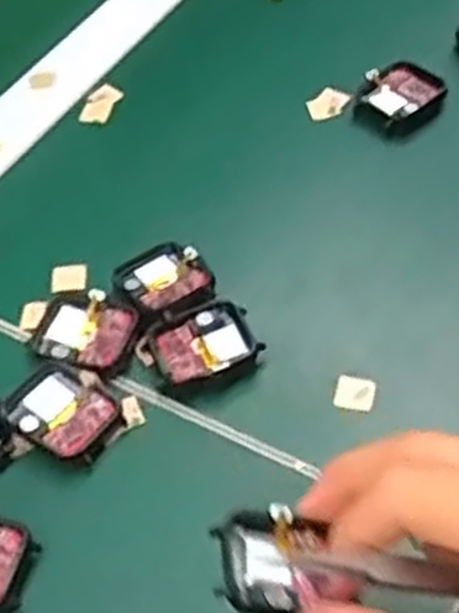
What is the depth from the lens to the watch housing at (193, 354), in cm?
41.6
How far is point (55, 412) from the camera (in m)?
0.393
